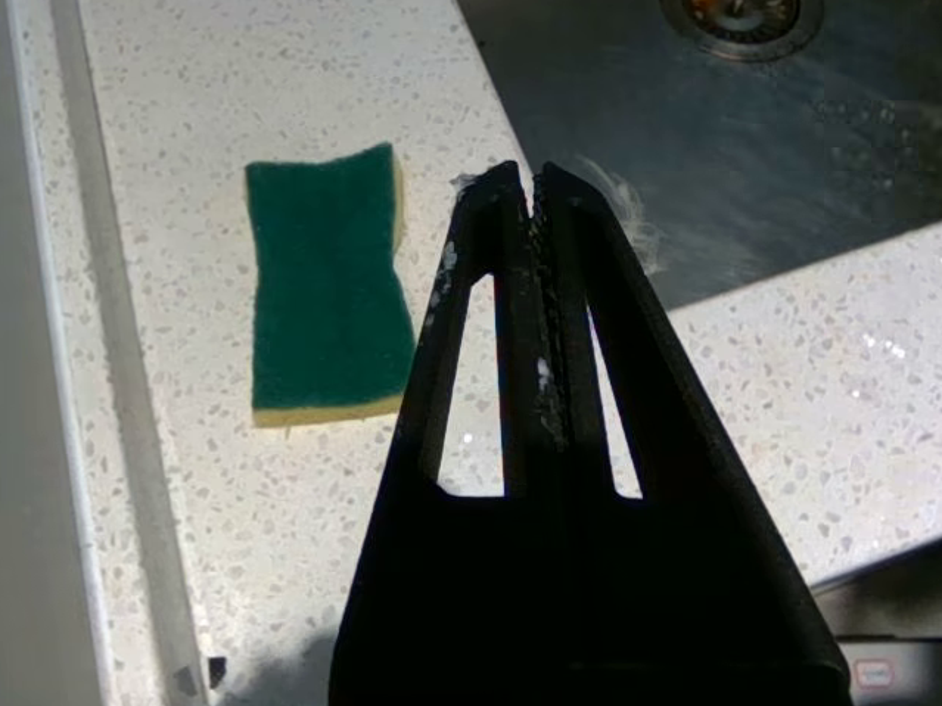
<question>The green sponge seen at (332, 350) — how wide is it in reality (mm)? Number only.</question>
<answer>51</answer>
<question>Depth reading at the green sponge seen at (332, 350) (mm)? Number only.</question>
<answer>325</answer>
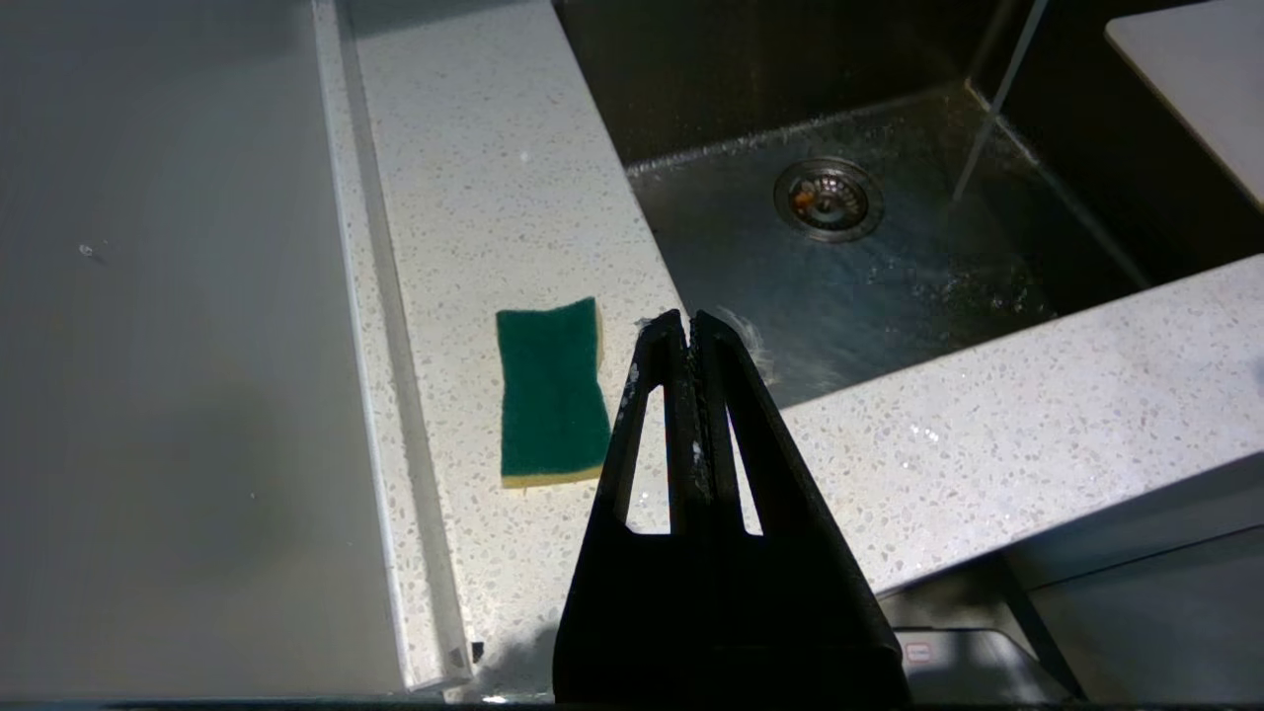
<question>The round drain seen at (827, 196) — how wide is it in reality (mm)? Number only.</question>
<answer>118</answer>
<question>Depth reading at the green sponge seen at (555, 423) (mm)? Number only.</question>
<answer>329</answer>
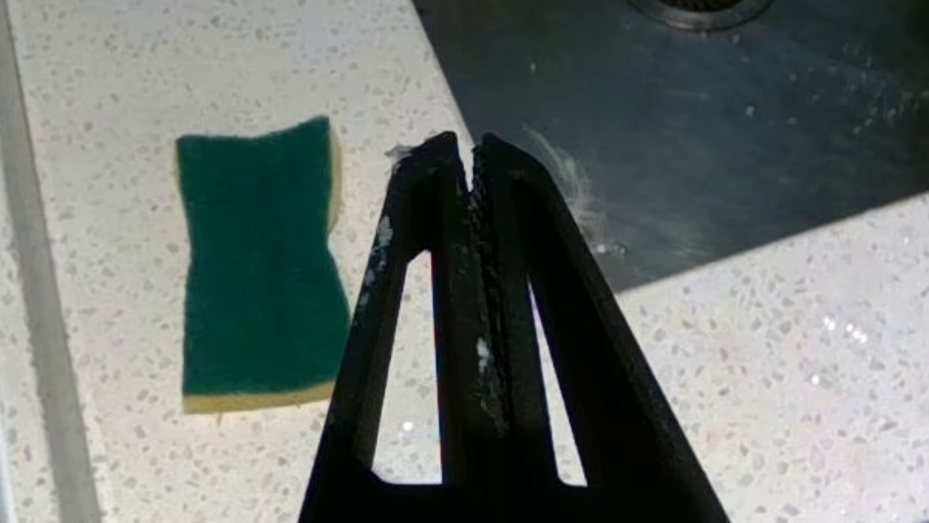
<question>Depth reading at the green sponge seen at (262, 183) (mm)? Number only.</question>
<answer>356</answer>
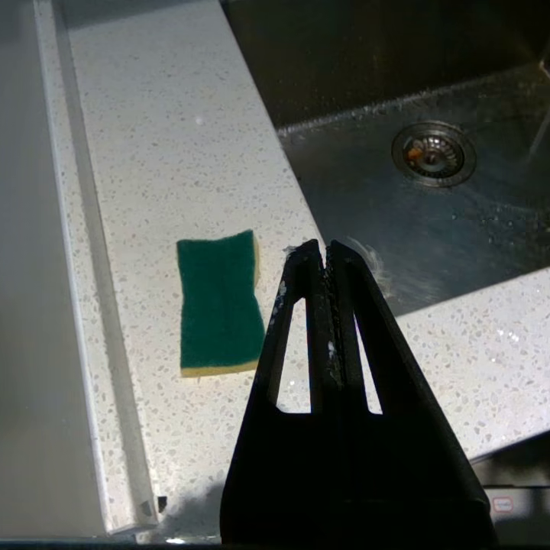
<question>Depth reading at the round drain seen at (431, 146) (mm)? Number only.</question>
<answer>711</answer>
